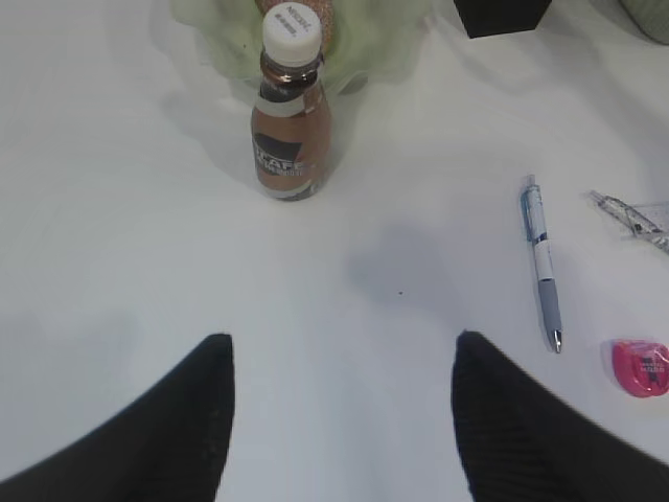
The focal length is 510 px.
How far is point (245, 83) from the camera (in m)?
0.459
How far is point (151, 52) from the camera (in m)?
0.464
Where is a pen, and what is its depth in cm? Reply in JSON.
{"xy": [541, 261], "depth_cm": 40.8}
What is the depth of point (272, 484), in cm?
33.9
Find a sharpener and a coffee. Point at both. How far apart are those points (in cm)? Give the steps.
Sharpener: pixel (640, 366), depth ≈ 37.2 cm
Coffee: pixel (290, 116), depth ≈ 32.1 cm
Difference across the image ≈ 29.8 cm
Depth difference = 37.2 - 32.1 = 5.1 cm
Straight-line distance = sqrt(difference across the image^2 + depth difference^2) = sqrt(29.8^2 + 5.1^2) = 30.2 cm
